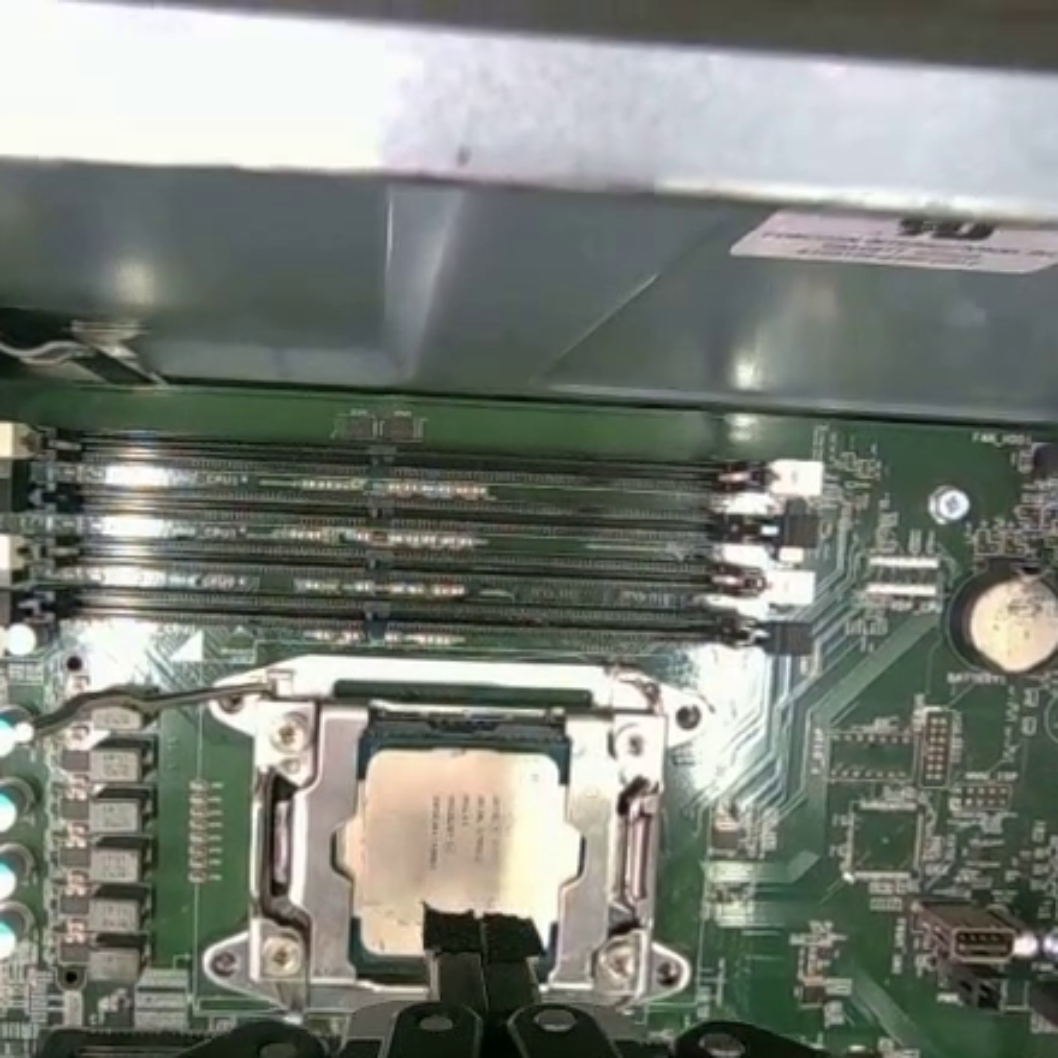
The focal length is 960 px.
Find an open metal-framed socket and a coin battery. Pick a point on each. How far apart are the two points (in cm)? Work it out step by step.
Open metal-framed socket: pixel (287, 840), depth ≈ 19.3 cm
Coin battery: pixel (1008, 621), depth ≈ 19.6 cm
Gap across the image ≈ 15.6 cm
Depth gap = 19.6 - 19.3 = 0.3 cm
Distance = √(gap across the image² + depth gap²) = √(15.6² + 0.3²) = 15.6 cm
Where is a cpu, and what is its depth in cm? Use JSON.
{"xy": [460, 830], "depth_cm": 19.2}
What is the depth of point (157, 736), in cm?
19.6
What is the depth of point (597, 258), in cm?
9.7
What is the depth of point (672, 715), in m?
0.20
